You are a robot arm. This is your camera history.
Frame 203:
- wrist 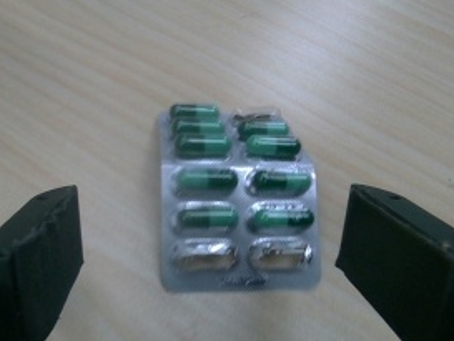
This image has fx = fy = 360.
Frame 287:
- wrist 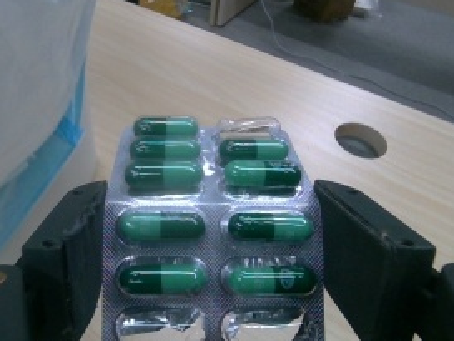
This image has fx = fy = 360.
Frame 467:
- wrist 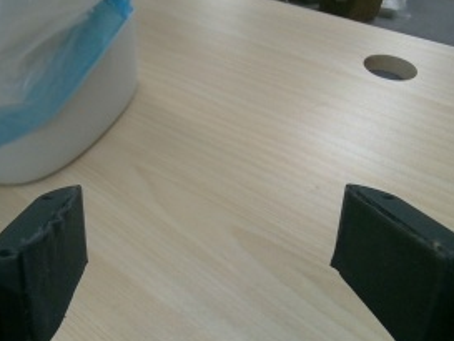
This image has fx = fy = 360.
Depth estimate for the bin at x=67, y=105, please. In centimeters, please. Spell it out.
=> Twenty-three centimetres
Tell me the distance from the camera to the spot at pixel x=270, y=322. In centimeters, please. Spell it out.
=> Twenty centimetres
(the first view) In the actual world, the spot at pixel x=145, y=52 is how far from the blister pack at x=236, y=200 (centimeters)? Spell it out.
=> Ten centimetres
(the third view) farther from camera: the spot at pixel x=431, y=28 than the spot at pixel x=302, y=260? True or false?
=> True
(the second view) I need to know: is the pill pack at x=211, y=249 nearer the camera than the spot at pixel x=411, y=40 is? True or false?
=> True
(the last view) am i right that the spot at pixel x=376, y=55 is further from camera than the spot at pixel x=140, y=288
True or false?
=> True
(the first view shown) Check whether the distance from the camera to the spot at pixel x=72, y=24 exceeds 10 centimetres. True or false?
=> True
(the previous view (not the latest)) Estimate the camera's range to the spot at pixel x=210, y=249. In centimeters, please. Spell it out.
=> Nine centimetres
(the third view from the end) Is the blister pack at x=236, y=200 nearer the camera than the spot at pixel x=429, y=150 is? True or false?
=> True
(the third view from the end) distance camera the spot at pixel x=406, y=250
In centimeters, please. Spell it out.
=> Eight centimetres
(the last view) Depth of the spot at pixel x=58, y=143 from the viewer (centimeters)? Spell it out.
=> Twenty-four centimetres
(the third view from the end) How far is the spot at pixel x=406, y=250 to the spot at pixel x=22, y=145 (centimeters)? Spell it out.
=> Fourteen centimetres
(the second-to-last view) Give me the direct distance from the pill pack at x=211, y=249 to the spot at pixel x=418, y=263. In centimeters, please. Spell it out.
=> Four centimetres
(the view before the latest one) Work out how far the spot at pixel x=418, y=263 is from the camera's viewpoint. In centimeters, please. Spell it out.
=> Seven centimetres
